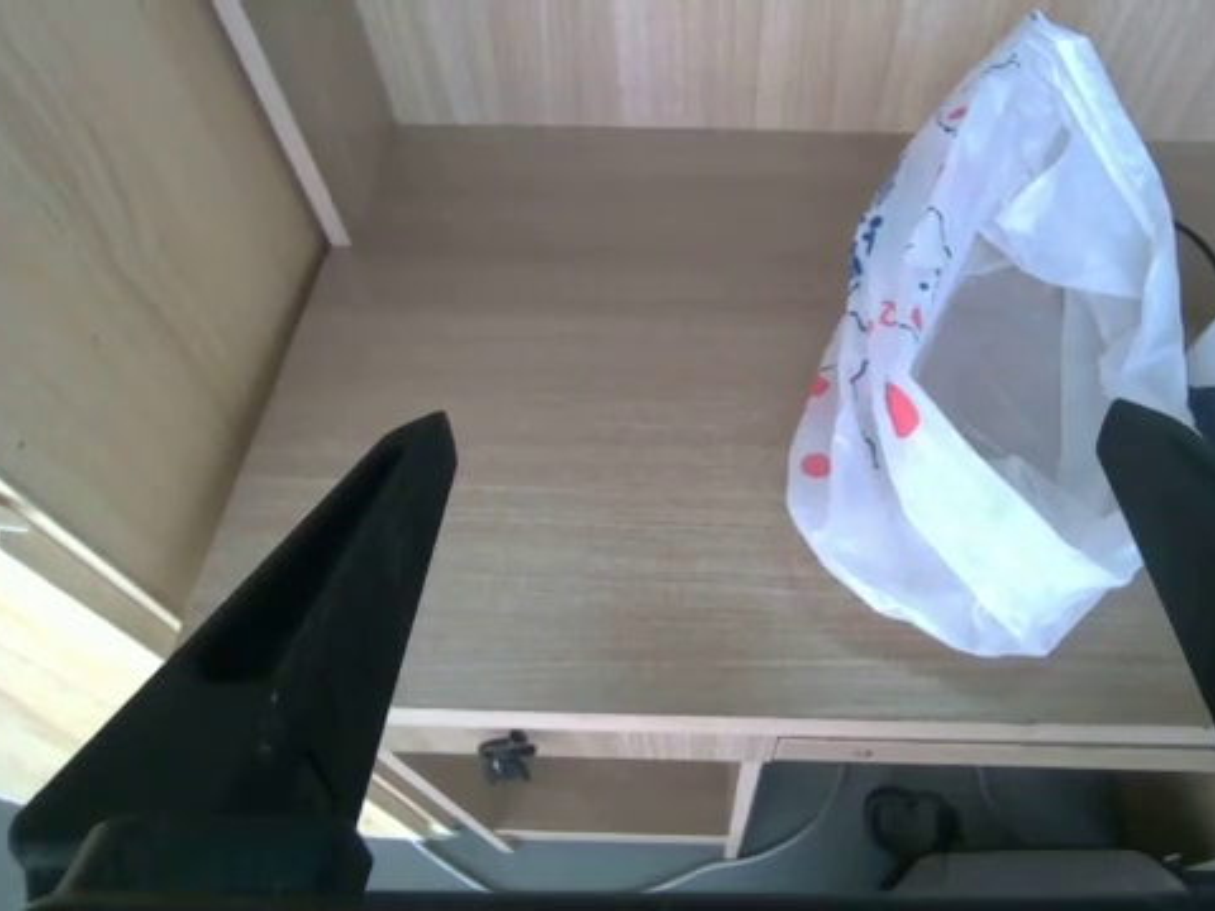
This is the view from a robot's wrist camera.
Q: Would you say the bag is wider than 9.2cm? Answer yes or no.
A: Yes.
